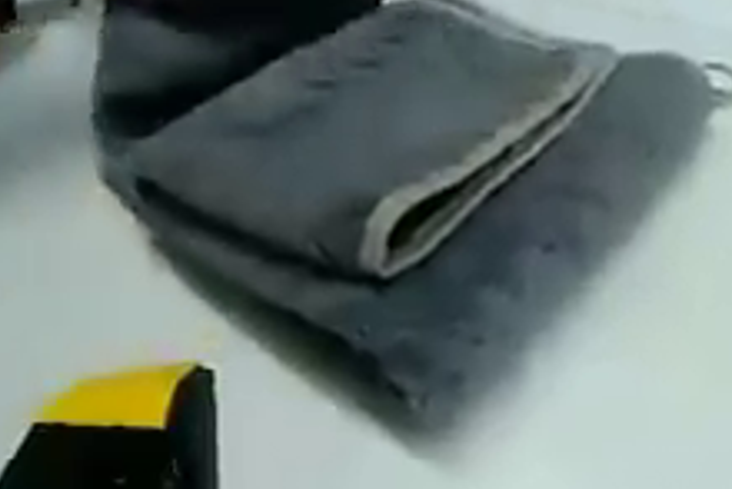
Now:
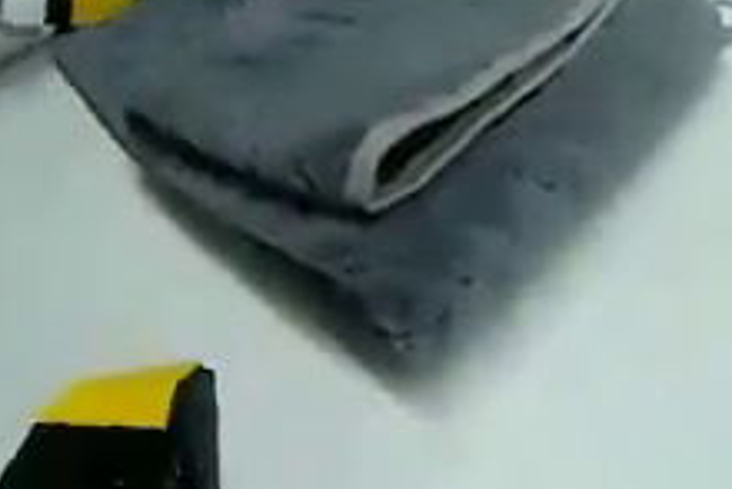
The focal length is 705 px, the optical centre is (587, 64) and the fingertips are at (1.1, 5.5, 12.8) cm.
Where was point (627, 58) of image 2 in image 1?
[620, 125]
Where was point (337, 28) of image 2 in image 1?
[341, 97]
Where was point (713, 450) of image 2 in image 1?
out of view
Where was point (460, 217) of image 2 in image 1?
[468, 281]
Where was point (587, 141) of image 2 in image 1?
[584, 205]
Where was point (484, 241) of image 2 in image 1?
[490, 302]
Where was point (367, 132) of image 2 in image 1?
[378, 202]
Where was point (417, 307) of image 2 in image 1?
[430, 367]
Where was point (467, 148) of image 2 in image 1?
[471, 215]
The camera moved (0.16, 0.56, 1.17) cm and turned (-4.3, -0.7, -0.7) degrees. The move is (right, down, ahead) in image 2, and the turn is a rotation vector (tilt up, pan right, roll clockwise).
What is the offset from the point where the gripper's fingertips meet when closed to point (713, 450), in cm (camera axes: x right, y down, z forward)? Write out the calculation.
Same point in image 1: out of view, so can't triangulate
Estimated depth ≈ 14.2 cm
Right of the camera ≈ 2.9 cm
Down from the camera ≈ 8.8 cm
From the fingertips = (right, down, depth) - fingertips = (2.9, 8.8, 14.2) - (1.1, 5.5, 12.8) = (1.8, 3.3, 1.4) cm
Between the fingers? no
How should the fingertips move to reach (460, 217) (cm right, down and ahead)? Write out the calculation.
Same point in image 1: (468, 281)
Lens distortion: too large to triangulate
Estimated depth ≈ 17.4 cm
Right of the camera = (x - centre x) × depth / focal length = (460 - 587) × 17.4 / 705 = -3.1 cm
Down from the camera = (y - centre y) × depth / focal length = (217 - 64) × 17.4 / 705 = 3.8 cm
From the fingertips = (right, down, depth) - fingertips = (-3.1, 3.8, 17.4) - (1.1, 5.5, 12.8) = (-4.2, -1.7, 4.6) cm
Between the fingers? no
